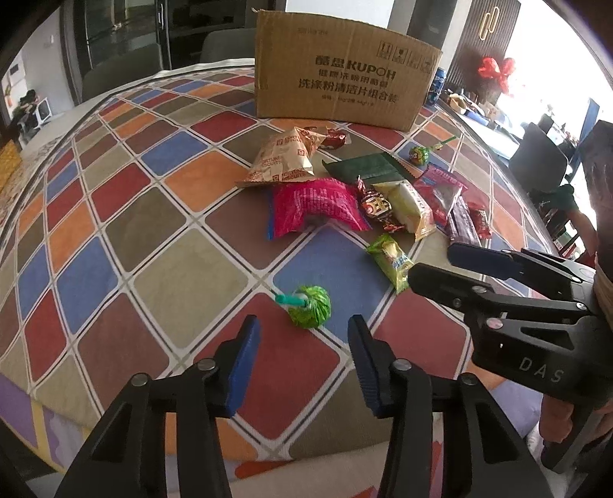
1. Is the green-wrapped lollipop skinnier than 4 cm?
Yes
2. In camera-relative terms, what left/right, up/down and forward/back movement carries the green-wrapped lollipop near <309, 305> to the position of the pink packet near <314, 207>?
0.4 cm to the right, 6.0 cm up and 3.2 cm forward
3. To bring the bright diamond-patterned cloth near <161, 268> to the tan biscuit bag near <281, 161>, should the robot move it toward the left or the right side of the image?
Right
